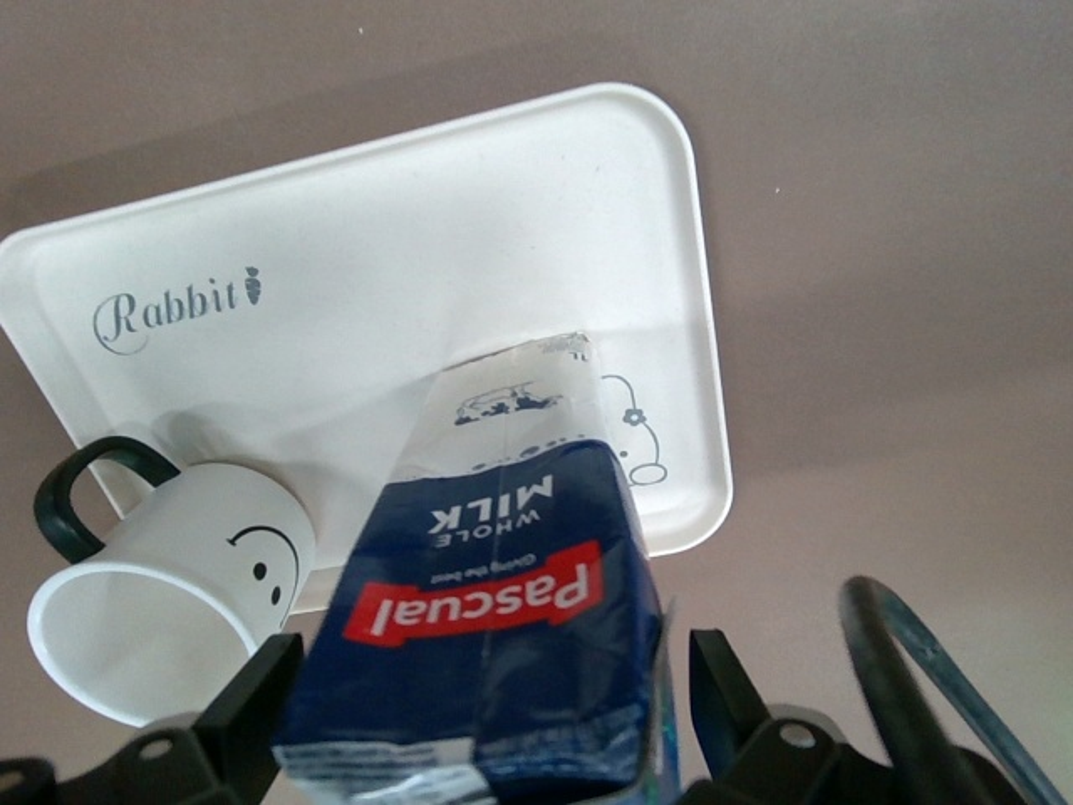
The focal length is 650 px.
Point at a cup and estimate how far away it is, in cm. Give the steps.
Pixel: (155, 616)
Opposite edges: (124, 722), (189, 467)
Size in pixels = √((189 − 124)² + (722 − 467)²) = 263 px
Physical size ≈ 11.4 cm
Depth = focal length × physical size / size in pixels = 650 × 11.4 / 263 = 28.2 cm
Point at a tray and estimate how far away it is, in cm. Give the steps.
Pixel: (262, 319)
Opposite edges: (55, 409), (709, 306)
Size in pixels = √((709 − 55)² + (409 − 306)²) = 662 px
Physical size ≈ 30.3 cm
Depth = focal length × physical size / size in pixels = 650 × 30.3 / 662 = 29.8 cm
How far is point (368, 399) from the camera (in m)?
0.301
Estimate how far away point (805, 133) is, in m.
0.250
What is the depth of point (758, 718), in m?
0.112
